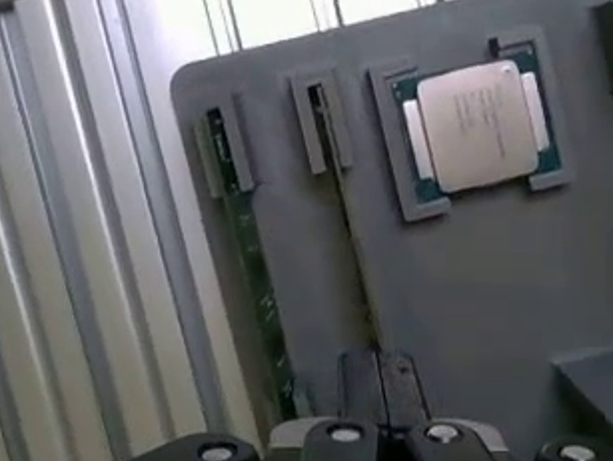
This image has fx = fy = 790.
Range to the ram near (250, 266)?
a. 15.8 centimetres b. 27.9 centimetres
b.
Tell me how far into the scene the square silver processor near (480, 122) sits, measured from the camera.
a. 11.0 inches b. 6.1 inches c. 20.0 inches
a.
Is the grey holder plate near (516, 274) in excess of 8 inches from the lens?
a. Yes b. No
a.
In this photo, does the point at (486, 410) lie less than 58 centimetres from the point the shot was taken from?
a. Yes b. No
a.
